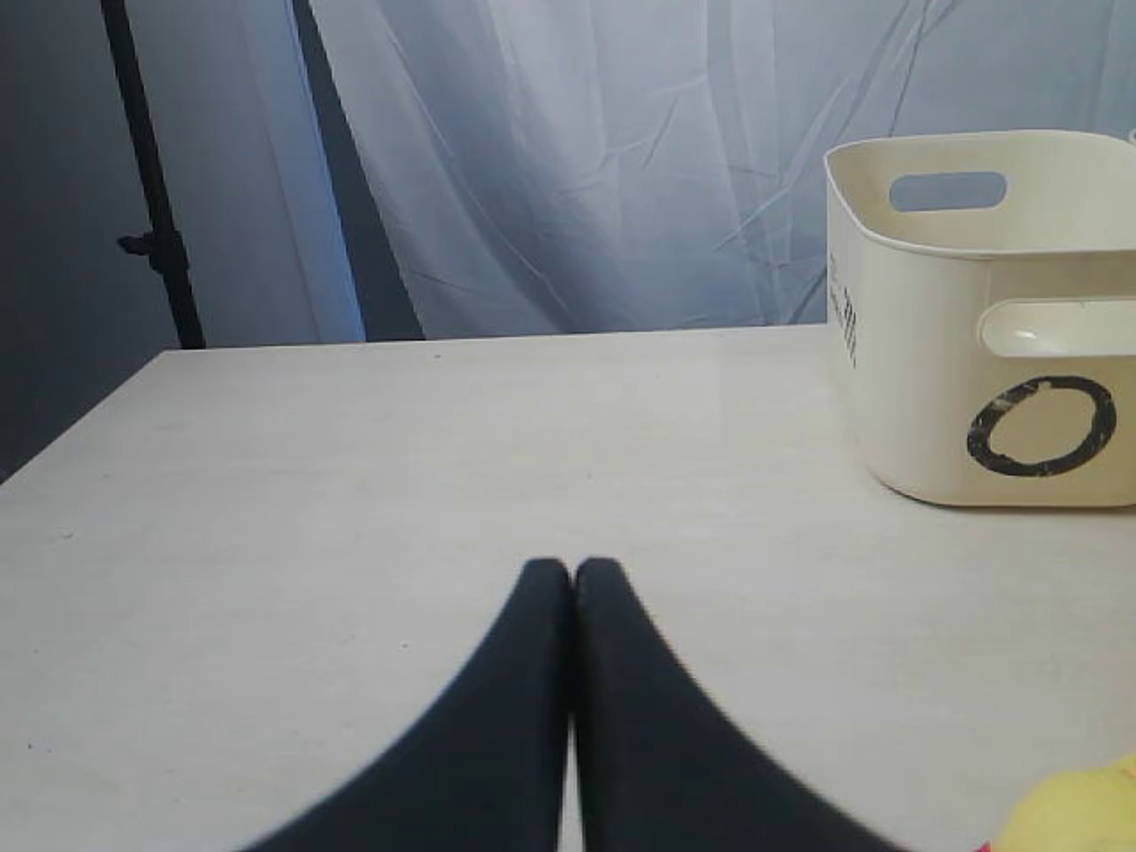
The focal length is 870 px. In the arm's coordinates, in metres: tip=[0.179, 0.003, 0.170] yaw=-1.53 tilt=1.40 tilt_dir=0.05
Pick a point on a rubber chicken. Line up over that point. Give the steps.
Rubber chicken: pixel (1078, 812)
Spot straight below the gripper: below the picture
Offset right in the picture ≈ 0.129 m
Offset up in the picture ≈ 0.060 m
Picture right, in the arm's axes = (cos(yaw), sin(yaw)) = (cos(-1.53), sin(-1.53)) = (0.041, -0.999)
Picture up, in the arm's axes = (-sin(yaw), cos(yaw)) = (0.999, 0.041)
Move = offset right × picture right + offset up × picture up = 0.129 × (0.041, -0.999) + 0.060 × (0.999, 0.041) = (0.065, -0.126) m
New position = tip + move = (0.179, 0.003) + (0.065, -0.126) = (0.244, -0.123) m
Distance to move = √(0.065² + (-0.126)²) = 0.142 m
Lined up before the move (within 0.02 m)? 0.142 ≥ 0.02, so no
